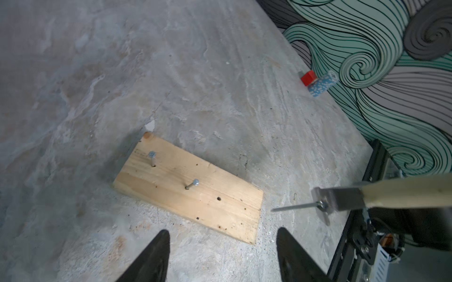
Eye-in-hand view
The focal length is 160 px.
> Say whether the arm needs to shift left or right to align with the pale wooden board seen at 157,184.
Left.
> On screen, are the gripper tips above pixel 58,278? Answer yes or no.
Yes.
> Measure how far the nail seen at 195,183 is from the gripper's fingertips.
Roughly 0.095 m.
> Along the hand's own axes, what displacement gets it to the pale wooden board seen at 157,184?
0.085 m to the left, then 0.049 m down, then 0.099 m forward.
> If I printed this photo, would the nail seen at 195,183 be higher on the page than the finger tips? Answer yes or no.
Yes.
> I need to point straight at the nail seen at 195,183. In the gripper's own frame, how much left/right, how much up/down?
0.032 m to the left, then 0.034 m down.
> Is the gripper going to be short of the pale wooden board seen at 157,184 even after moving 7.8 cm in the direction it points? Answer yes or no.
Yes.
